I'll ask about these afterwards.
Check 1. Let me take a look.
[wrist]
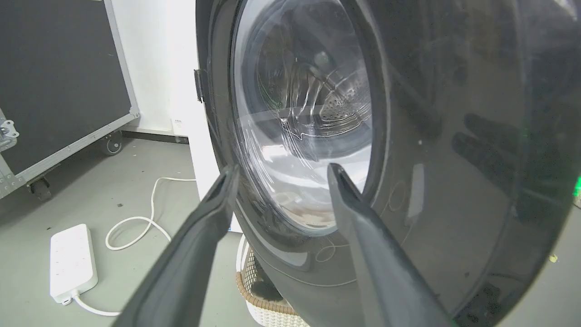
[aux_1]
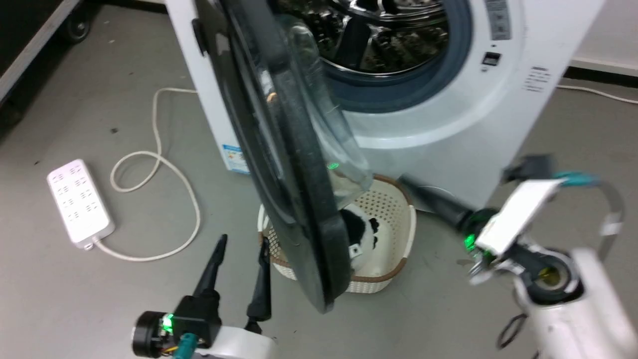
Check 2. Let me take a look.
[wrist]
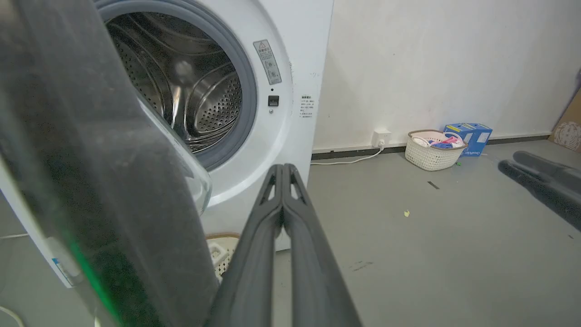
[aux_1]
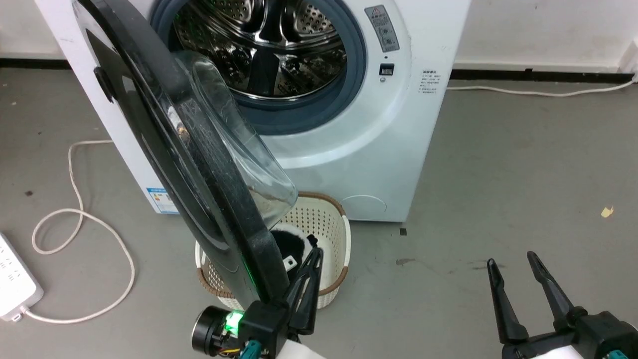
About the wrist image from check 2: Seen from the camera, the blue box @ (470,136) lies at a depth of 1295mm.
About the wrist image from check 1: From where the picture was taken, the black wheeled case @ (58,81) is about 751mm away.
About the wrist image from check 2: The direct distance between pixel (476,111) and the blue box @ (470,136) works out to 247mm.
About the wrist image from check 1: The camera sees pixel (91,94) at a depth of 886mm.
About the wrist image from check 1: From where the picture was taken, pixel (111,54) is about 936mm away.
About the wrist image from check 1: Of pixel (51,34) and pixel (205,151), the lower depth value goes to pixel (205,151).
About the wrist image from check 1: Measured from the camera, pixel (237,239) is 685mm away.
